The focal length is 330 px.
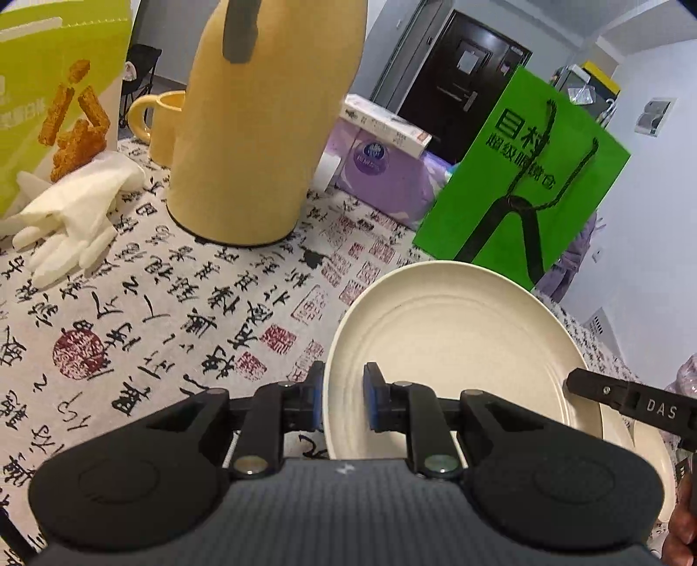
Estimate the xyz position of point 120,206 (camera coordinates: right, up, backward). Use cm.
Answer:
(-22.1, 8.2, -25.4)

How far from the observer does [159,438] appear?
0.06 metres

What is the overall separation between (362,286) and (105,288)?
230mm

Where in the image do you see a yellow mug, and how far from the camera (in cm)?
(161, 126), 29.8 cm

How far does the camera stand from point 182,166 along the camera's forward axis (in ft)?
0.78

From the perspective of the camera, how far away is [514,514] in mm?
41

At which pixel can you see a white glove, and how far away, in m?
(74, 218), 0.187 m

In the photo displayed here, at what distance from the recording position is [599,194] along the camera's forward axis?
295 mm

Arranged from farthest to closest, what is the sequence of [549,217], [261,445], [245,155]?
1. [549,217]
2. [245,155]
3. [261,445]

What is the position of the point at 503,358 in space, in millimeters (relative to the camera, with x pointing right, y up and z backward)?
(108, -47, -203)

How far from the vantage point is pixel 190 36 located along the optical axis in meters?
2.21

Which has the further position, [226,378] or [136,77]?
[136,77]

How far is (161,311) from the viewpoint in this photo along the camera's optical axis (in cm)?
20.6

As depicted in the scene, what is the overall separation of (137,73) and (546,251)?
2286mm

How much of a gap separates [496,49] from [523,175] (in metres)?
4.59

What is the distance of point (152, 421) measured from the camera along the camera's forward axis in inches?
2.78

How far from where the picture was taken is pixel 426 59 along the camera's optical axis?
11.827 ft

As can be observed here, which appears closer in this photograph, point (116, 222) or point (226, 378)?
point (226, 378)

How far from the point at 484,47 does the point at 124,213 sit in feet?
15.88

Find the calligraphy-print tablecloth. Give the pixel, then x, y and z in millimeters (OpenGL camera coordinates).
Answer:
[183, 305], at (-120, -11, -218)
